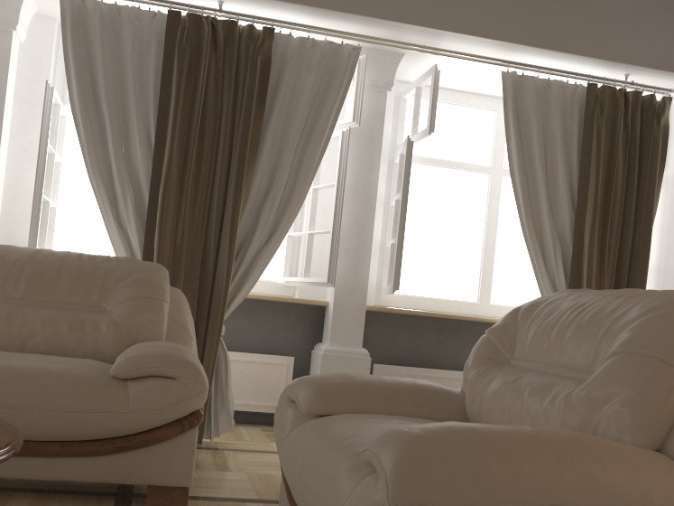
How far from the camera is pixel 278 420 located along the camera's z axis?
8.06 feet

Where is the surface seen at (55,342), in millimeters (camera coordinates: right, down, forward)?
(-1126, 355, 3181)

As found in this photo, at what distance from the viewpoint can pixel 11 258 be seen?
10.9ft

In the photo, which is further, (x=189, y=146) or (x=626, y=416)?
(x=189, y=146)

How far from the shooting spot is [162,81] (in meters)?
4.12

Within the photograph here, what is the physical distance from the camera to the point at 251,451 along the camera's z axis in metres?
4.02

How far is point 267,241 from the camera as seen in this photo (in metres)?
4.32

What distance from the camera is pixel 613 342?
1.89 m

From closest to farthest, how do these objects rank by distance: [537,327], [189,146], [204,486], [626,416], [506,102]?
[626,416], [537,327], [204,486], [189,146], [506,102]

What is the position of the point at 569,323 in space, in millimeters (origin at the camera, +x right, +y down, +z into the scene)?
(615, 187, 2109)

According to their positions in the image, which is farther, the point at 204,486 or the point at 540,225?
the point at 540,225

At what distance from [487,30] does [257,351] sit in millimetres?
2305

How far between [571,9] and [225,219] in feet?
7.39

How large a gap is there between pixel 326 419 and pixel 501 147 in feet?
12.1

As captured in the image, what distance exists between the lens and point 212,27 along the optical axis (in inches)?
165

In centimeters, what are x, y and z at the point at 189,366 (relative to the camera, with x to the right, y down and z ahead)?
(-52, 40, 281)

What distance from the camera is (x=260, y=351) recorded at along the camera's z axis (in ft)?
16.2

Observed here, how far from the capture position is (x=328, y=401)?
231 cm

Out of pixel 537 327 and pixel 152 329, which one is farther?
pixel 152 329

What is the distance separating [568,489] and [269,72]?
3224 millimetres

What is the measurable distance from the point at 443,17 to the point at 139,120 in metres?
1.70

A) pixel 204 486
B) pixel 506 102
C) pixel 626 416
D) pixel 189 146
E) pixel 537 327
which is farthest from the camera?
pixel 506 102

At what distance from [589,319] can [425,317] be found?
125 inches
